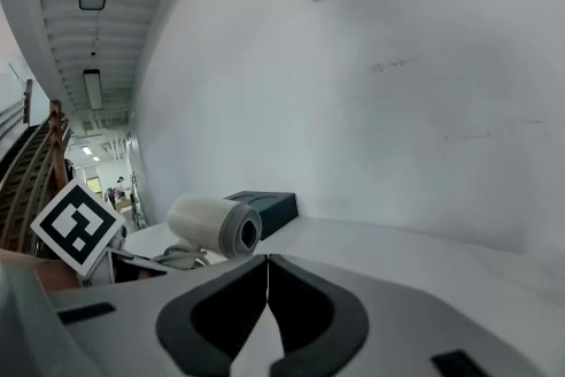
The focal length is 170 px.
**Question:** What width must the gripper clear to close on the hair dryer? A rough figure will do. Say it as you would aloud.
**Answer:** Sixty-five millimetres

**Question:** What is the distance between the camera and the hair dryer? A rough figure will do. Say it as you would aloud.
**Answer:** One hundred eighty-seven millimetres

